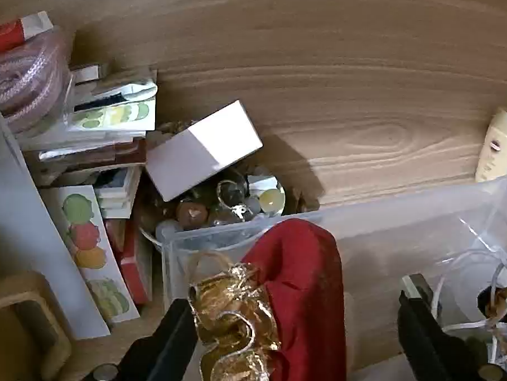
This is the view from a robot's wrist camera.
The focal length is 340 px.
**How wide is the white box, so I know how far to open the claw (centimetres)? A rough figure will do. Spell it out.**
three centimetres

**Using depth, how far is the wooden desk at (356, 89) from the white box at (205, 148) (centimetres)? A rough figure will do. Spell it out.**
fifteen centimetres

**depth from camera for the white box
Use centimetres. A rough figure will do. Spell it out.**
twenty centimetres

